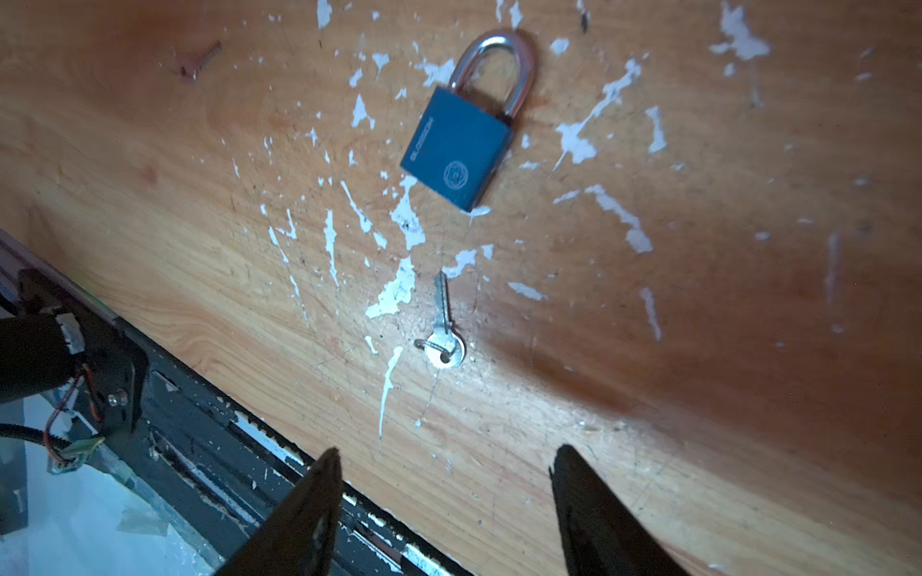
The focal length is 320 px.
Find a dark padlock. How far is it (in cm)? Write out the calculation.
Position in the image: (462, 138)
Edge pixels: (433, 93), (513, 132)
Size in pixels = sqrt((513 - 433)**2 + (132 - 93)**2) = 89 px
True size ~ 3.7 cm
Distance = focal length * true size / size in pixels = 320 * 3.7 / 89 = 13.3 cm
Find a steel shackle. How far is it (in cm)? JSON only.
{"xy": [507, 39], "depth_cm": 12.6}
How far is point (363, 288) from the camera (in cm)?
17.1
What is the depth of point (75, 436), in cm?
31.3
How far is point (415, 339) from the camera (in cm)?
16.2
